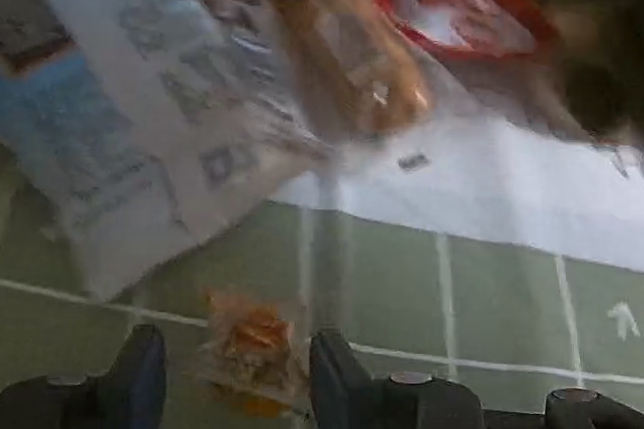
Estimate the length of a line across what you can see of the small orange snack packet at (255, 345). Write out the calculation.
True size ≈ 3.1 cm
Opposite edges: (248, 412), (261, 302)
Size in pixels = √((261 − 248)² + (412 − 302)²) = 111 px
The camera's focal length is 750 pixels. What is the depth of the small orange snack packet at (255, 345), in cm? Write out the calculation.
Depth = focal length × true size / size in pixels = 750 × 3.1 / 111 = 20.9 cm
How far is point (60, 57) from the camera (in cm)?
21.8
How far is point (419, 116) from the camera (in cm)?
25.6
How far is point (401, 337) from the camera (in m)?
0.220
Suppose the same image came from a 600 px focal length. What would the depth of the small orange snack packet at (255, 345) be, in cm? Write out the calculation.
Depth = focal length × true size / size in pixels = 600 × 3.1 / 111 = 16.8 cm
